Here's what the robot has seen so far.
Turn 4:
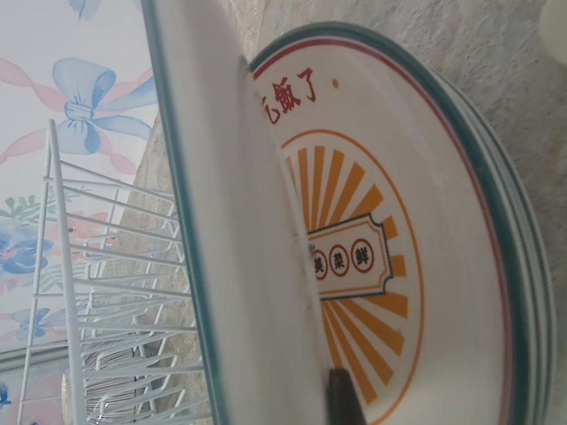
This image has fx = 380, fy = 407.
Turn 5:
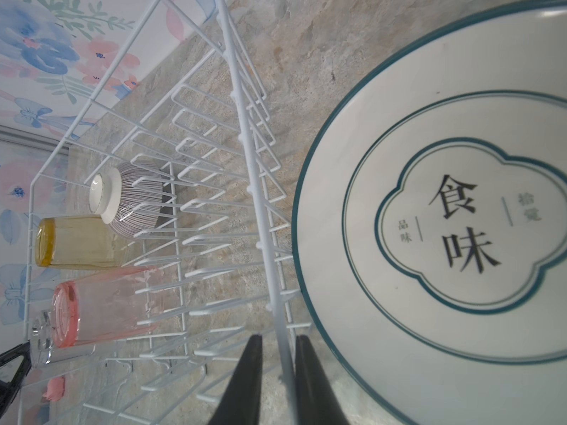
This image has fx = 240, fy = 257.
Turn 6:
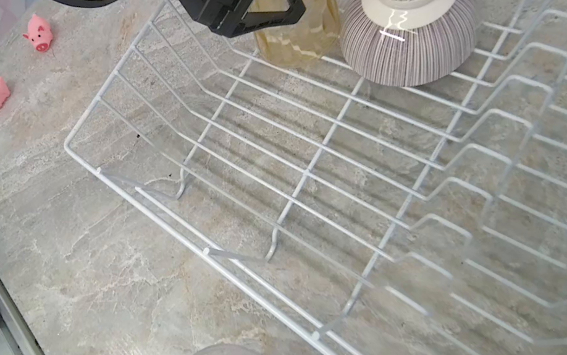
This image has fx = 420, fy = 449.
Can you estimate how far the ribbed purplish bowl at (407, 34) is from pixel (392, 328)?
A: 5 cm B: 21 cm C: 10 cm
B

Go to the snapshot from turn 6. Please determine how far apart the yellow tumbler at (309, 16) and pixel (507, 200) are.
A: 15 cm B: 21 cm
B

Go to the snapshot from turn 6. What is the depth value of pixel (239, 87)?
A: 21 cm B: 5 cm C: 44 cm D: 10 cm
C

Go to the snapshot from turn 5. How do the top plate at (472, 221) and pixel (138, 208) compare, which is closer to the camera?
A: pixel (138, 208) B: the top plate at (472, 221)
B

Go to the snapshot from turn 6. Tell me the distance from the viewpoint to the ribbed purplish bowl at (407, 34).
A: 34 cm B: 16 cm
A

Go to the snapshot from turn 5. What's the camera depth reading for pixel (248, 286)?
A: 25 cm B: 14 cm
A

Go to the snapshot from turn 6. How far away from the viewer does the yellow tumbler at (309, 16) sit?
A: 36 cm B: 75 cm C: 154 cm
A

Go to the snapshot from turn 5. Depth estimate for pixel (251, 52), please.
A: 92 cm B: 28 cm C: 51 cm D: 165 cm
B

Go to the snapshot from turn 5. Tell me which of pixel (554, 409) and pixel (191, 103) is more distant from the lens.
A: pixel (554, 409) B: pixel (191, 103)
B

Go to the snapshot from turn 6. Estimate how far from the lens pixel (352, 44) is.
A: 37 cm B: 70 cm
A

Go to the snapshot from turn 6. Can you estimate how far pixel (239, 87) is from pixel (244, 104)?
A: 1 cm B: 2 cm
B

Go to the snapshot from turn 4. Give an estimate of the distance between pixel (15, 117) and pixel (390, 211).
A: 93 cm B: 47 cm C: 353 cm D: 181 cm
B

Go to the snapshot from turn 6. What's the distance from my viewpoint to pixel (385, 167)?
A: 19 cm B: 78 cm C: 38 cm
C

